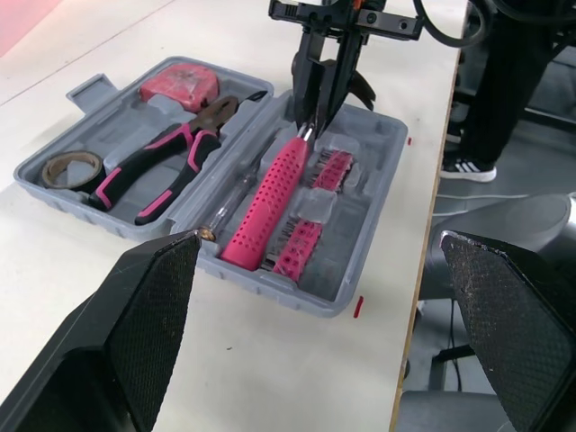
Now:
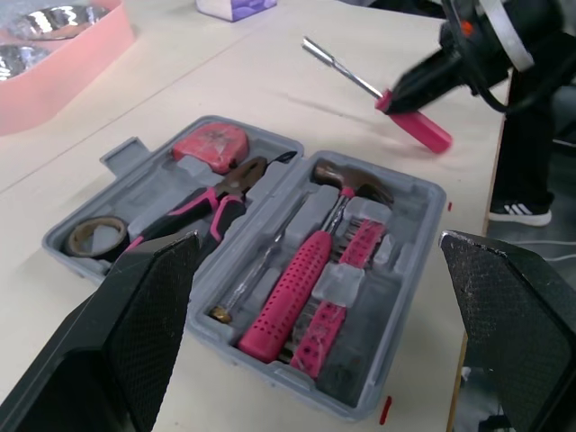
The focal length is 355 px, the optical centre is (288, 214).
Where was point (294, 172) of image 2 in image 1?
[266, 109]
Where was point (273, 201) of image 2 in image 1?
[247, 134]
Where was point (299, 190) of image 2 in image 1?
[271, 126]
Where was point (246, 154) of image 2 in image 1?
[217, 93]
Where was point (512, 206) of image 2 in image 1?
[462, 164]
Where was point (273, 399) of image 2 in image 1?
[259, 303]
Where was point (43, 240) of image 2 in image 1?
[15, 173]
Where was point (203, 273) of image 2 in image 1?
[185, 198]
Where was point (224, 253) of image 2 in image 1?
[204, 180]
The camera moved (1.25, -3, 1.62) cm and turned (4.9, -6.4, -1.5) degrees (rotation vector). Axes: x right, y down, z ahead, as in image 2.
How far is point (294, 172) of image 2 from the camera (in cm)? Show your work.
Same point in image 1: (266, 109)
Lens distortion: small
Corrected for the turn = (266, 109) rotated by (-4.9, 6.4, 1.5) degrees = (308, 141)
Shift in y = 141 - 172 = -31 px
Pixels from centre = 141 - 214 = -73 px
Depth = (focal length * move down - pixels from centre * move ahead) / shift = (355 * (-3) - (-73) * 1.62) / (-31) = (-1065 - (-118.26)) / (-31) = -946.74 / (-31) = 30.5 cm
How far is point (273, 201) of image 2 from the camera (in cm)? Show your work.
Same point in image 1: (247, 134)
Lens distortion: small
Corrected for the turn = (247, 134) rotated by (-4.9, 6.4, 1.5) degrees = (289, 165)
Shift in y = 165 - 201 = -36 px
Pixels from centre = 165 - 214 = -49 px
Depth = (focal length * move down - pixels from centre * move ahead) / shift = (355 * (-3) - (-49) * 1.62) / (-36) = (-1065 - (-79.38)) / (-36) = -985.62 / (-36) = 27.4 cm
